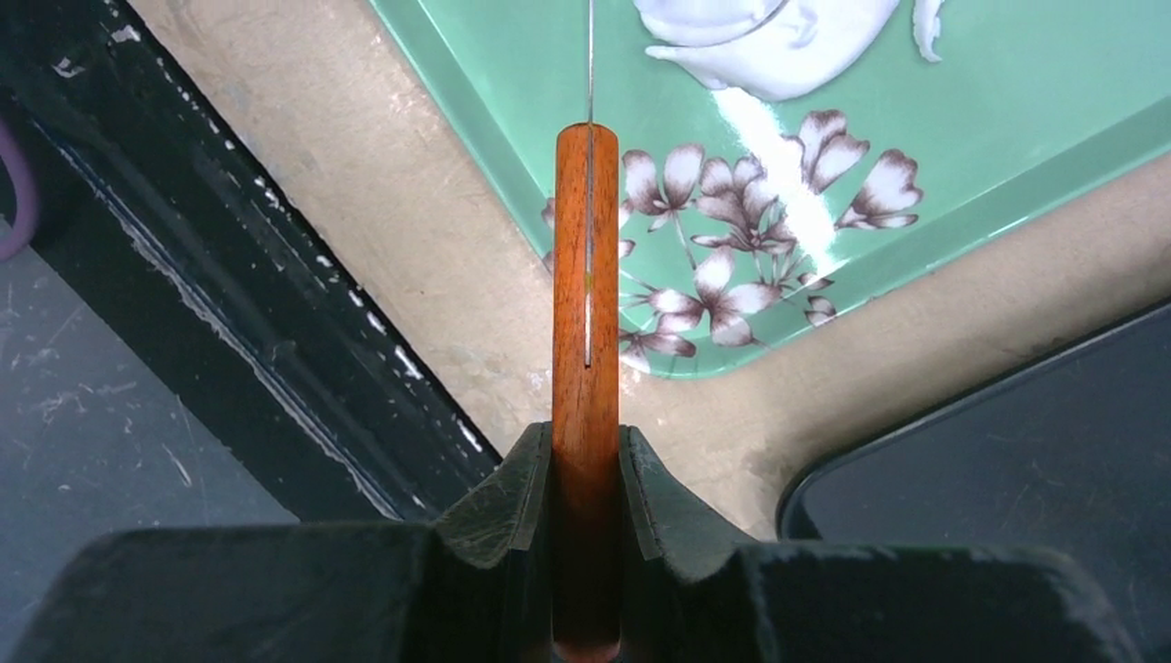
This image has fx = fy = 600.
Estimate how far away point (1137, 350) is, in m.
0.242
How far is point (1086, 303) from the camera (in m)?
0.238
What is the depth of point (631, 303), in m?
0.254
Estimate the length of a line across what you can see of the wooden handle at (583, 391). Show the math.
Real size ≈ 1.4 cm
Edge pixels: (553, 391), (617, 391)
Apparent size = 617 − 553 = 64 px
